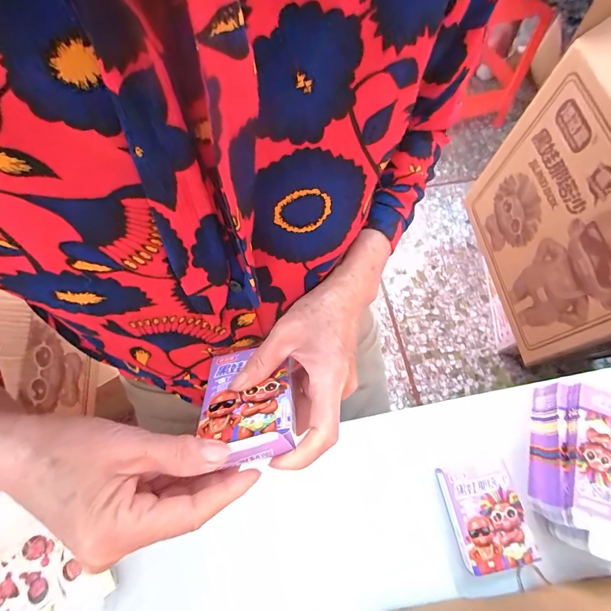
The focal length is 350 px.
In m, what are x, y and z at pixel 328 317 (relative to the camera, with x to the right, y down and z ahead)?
(0.017, 0.009, 0.253)

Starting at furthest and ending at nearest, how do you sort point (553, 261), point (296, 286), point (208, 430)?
point (553, 261) → point (296, 286) → point (208, 430)

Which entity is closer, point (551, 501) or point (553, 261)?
point (551, 501)

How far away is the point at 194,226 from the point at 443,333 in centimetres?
101.8

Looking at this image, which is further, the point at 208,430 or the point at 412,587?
the point at 412,587

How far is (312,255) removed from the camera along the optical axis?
0.250 meters

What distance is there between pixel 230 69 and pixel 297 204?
0.313 feet

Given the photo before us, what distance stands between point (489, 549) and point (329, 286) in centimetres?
29.1

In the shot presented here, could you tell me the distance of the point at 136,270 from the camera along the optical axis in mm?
223

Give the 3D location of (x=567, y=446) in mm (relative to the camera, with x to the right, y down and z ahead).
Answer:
(246, 132, 329)

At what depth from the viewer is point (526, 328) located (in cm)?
87.8

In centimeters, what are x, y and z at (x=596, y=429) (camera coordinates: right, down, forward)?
(27.1, 11.6, 32.7)

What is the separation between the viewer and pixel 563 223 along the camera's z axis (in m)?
0.733

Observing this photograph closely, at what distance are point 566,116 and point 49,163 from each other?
0.871m

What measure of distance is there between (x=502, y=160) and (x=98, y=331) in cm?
99.9

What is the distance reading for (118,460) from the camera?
0.186 m

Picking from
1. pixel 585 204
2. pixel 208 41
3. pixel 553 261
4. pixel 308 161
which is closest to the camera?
pixel 208 41

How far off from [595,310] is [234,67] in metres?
0.813

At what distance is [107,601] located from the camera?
1.050ft

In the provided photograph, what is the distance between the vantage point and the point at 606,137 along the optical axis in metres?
0.609

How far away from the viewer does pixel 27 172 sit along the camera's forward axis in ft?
0.552

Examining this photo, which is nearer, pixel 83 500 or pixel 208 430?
pixel 83 500

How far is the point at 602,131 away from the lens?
0.616m
